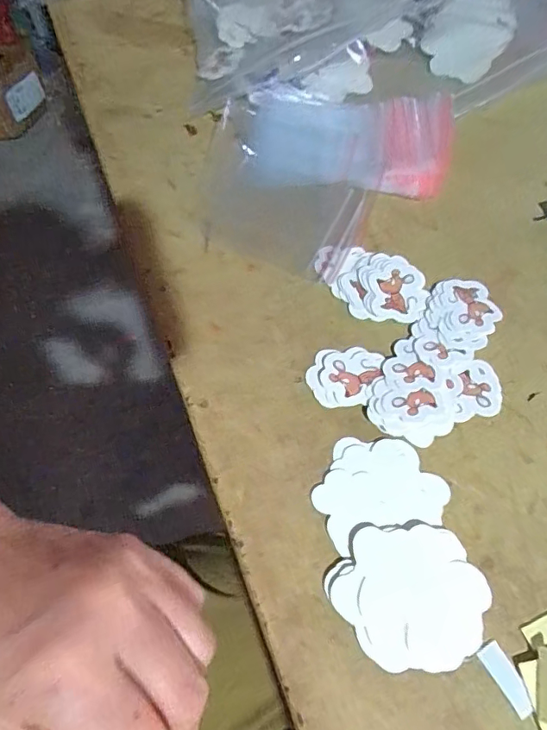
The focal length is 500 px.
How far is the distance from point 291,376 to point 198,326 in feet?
0.217

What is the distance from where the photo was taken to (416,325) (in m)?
0.301

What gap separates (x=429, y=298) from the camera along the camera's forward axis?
310 millimetres

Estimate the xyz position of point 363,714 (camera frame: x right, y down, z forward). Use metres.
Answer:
(0.038, 0.148, 0.213)

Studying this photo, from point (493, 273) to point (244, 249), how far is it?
16.2cm

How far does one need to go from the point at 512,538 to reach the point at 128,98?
41.8 cm

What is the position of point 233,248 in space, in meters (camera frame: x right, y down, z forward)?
(-0.027, -0.078, 0.338)

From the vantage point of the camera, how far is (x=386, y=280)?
1.024 ft

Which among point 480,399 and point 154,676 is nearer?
point 154,676

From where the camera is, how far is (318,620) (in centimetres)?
23.0

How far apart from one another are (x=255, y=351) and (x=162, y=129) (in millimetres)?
223

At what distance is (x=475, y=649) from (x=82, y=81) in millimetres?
483

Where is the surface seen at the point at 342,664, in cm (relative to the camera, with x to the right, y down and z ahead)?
(3.1, 13.2, 22.2)

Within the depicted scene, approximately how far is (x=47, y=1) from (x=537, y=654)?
64.1 cm

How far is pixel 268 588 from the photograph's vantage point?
0.237m

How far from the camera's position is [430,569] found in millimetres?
235

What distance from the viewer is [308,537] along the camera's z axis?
0.813 ft

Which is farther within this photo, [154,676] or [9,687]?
[154,676]

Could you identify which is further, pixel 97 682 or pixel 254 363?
pixel 254 363

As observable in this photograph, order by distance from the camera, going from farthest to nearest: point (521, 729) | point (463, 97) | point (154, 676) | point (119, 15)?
point (119, 15) → point (463, 97) → point (521, 729) → point (154, 676)

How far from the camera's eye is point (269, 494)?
0.846 ft

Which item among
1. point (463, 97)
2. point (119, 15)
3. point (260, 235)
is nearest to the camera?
point (260, 235)

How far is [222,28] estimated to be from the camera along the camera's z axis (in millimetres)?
445
